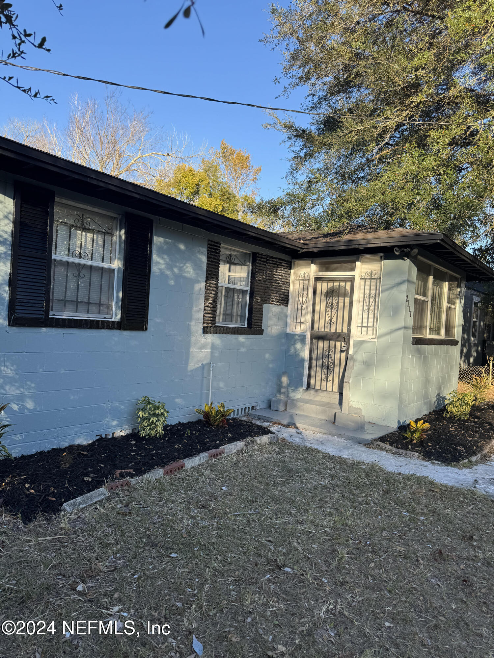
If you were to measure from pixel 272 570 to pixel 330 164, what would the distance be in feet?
38.6

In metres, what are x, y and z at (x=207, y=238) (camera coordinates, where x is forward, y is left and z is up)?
(6.57, 0.61, 1.39)

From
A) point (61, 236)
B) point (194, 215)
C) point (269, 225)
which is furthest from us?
point (269, 225)

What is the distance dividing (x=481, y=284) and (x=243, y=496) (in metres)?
16.4

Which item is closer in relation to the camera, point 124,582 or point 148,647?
point 148,647

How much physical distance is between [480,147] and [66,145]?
51.5ft

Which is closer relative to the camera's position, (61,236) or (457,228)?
(61,236)

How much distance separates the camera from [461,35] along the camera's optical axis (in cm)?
854

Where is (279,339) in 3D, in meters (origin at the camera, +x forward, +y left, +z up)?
(8.30, -0.63, -0.19)

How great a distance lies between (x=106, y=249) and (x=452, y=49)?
871cm

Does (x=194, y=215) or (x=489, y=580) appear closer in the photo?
(x=489, y=580)

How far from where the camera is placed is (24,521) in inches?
131

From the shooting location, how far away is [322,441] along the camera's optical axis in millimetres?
6211

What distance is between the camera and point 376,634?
2336mm

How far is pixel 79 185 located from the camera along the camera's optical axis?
4723 mm

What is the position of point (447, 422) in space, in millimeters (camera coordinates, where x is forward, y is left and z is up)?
(7785, -3637, -1700)

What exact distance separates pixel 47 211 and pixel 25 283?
0.82 metres

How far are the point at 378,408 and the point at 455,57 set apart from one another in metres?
7.69

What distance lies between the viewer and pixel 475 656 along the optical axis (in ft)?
7.25

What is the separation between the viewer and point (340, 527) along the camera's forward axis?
140 inches

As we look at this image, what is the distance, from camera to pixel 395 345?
6.94 meters

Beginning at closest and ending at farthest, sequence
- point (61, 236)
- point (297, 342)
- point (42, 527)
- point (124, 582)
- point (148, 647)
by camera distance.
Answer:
point (148, 647) < point (124, 582) < point (42, 527) < point (61, 236) < point (297, 342)

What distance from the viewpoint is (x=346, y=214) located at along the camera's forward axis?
1003cm
